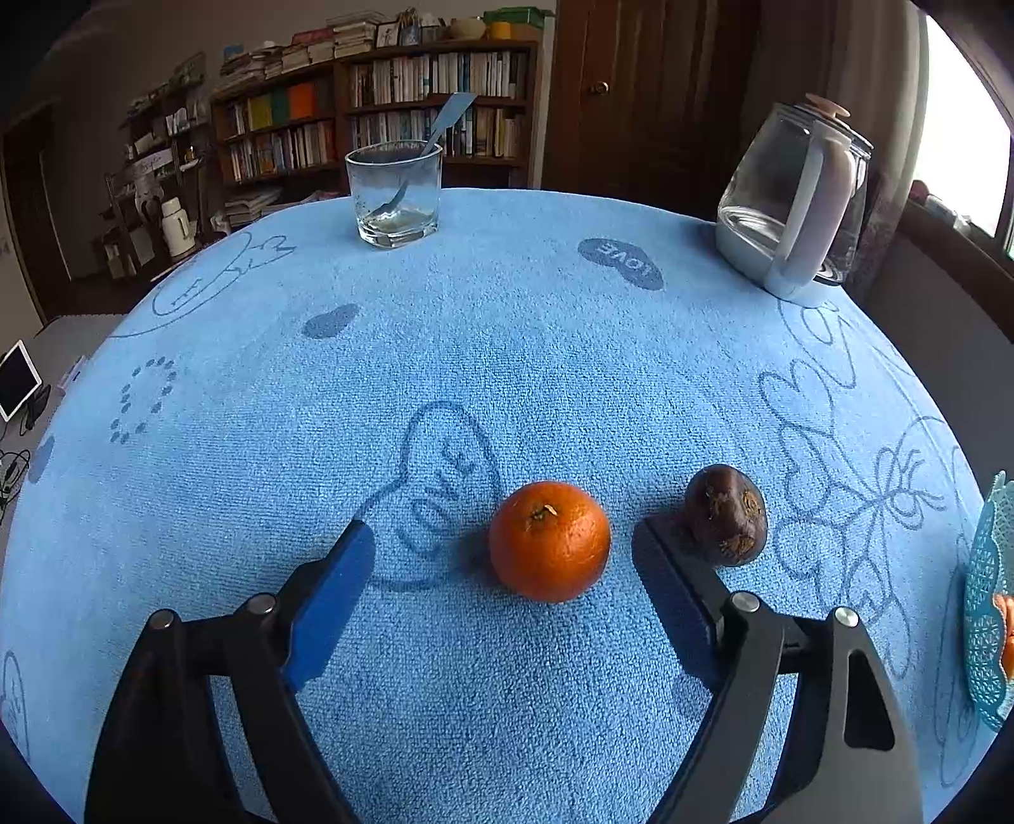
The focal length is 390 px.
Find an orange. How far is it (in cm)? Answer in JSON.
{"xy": [551, 530], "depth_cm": 10.6}
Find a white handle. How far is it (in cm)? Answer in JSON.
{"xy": [811, 227], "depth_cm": 19.0}
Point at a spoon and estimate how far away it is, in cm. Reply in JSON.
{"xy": [459, 101], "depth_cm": 18.6}
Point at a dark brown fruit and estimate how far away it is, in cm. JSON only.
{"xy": [723, 513], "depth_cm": 11.5}
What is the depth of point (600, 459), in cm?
15.8
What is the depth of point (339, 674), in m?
0.098
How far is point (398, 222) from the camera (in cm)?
27.0
